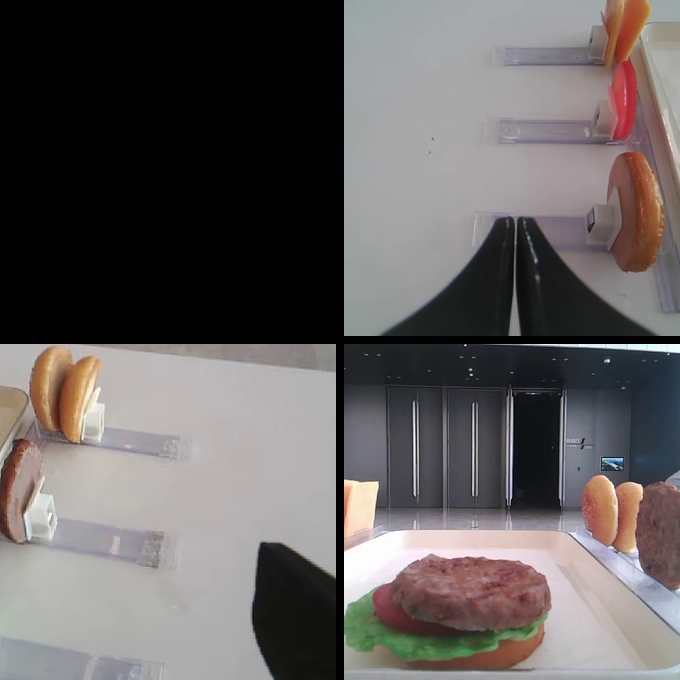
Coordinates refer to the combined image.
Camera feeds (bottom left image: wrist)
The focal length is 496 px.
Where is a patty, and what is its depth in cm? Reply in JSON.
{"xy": [19, 492], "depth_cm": 41.2}
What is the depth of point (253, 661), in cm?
37.7
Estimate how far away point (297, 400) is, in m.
0.625
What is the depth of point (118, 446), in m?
0.557
